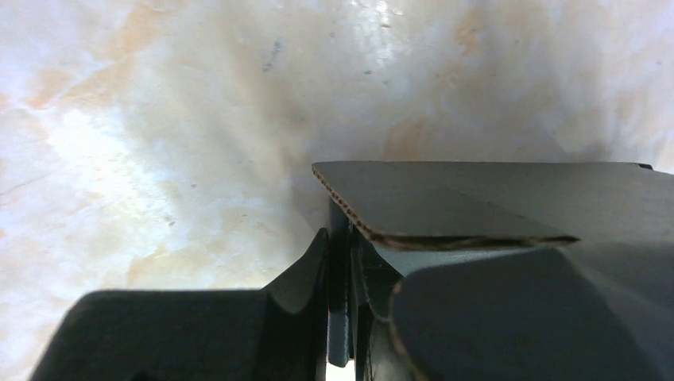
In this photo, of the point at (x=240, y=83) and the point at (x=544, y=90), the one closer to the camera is the point at (x=240, y=83).
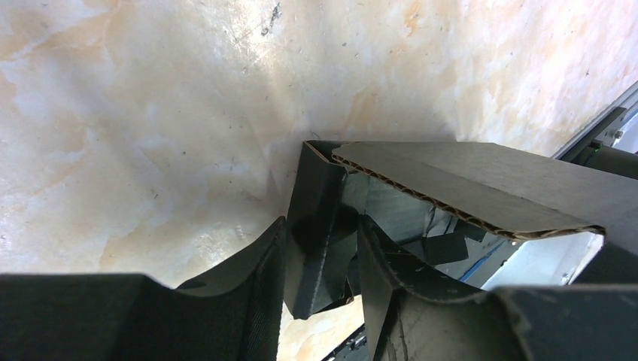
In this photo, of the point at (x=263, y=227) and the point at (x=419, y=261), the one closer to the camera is the point at (x=419, y=261).
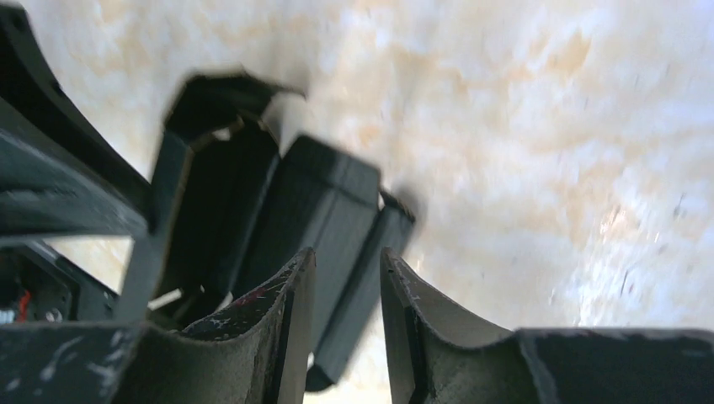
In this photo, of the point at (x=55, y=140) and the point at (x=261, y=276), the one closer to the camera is the point at (x=55, y=140).
